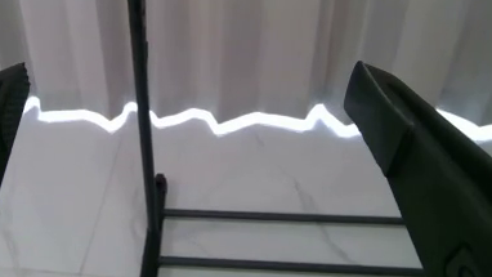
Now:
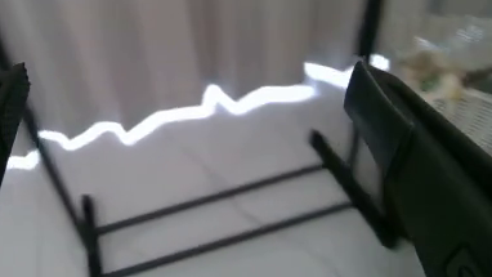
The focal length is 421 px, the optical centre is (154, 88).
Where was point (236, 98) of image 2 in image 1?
[345, 122]
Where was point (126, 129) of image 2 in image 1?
[219, 121]
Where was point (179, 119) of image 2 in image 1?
[275, 125]
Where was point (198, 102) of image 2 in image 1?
[302, 116]
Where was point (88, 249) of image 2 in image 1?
[151, 226]
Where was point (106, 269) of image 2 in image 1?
[163, 253]
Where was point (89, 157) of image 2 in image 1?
[175, 139]
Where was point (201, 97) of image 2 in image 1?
[307, 111]
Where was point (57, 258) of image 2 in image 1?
[116, 225]
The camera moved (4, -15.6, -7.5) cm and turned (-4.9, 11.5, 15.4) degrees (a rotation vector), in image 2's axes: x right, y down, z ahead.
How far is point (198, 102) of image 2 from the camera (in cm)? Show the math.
Match in image 1: (302, 116)
Lens distortion: small
Corrected for the turn = (302, 116) rotated by (4.9, -11.5, -15.4) degrees = (211, 52)
Disparity in y = 52 - 102 = -50 px
Pixels from centre = 52 - 88 = -36 px
Depth = (focal length · move down - pixels from centre · move ahead) / disparity = (421 · (-15.6) - (-36) · (-7.5)) / (-50) = (-6567.6 - 270) / (-50) = -6837.6 / (-50) = 136.8 cm
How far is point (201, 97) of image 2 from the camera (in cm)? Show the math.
Match in image 1: (307, 111)
Lens distortion: small
Corrected for the turn = (307, 111) rotated by (4.9, -11.5, -15.4) degrees = (214, 47)
Disparity in y = 47 - 97 = -50 px
Pixels from centre = 47 - 88 = -41 px
Depth = (focal length · move down - pixels from centre · move ahead) / disparity = (421 · (-15.6) - (-41) · (-7.5)) / (-50) = (-6567.6 - 307.5) / (-50) = -6875.1 / (-50) = 137.5 cm
